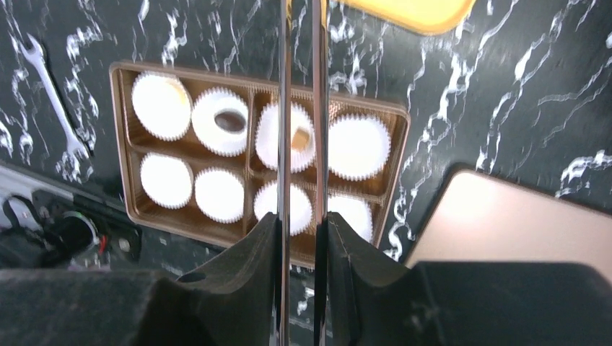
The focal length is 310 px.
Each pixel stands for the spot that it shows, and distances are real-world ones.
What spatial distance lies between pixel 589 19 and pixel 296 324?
51.0 cm

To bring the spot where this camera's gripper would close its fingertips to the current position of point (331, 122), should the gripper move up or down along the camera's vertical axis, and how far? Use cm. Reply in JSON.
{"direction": "up", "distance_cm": 7.6}

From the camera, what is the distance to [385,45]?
320 millimetres

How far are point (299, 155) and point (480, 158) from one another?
0.20m

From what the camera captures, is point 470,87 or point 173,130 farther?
point 173,130

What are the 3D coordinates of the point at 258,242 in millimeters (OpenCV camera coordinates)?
(-16, 21, 101)

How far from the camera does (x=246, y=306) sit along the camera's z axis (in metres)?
0.07

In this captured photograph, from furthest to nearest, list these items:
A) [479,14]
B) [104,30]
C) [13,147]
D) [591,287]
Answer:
[13,147], [104,30], [479,14], [591,287]

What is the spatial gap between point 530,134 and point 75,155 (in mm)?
595

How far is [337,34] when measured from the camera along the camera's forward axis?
32.5 cm

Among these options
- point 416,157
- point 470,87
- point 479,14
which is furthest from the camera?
point 416,157

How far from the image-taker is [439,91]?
32.5 cm

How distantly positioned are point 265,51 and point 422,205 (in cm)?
25.7

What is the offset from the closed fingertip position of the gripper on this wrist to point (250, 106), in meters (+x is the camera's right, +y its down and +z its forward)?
(-0.056, -0.091, 0.173)

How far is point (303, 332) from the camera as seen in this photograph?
495 mm

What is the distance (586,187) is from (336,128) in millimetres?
272

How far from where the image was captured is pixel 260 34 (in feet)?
1.13

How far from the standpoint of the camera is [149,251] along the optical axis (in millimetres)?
511

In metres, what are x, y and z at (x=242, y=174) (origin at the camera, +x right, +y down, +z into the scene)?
(-0.074, -0.002, 0.362)

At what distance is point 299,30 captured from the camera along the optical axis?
1.092 ft

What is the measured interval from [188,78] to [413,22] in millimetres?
243

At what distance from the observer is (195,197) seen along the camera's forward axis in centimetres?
41.5

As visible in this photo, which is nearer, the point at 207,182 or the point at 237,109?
the point at 237,109

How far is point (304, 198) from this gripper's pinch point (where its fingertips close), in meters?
0.22

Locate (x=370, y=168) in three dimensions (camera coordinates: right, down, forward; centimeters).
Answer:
(7.0, -0.9, 34.1)

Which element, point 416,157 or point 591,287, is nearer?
point 591,287

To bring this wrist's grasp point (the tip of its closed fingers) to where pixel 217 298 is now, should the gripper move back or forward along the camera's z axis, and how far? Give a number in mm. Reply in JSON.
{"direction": "back", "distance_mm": 103}
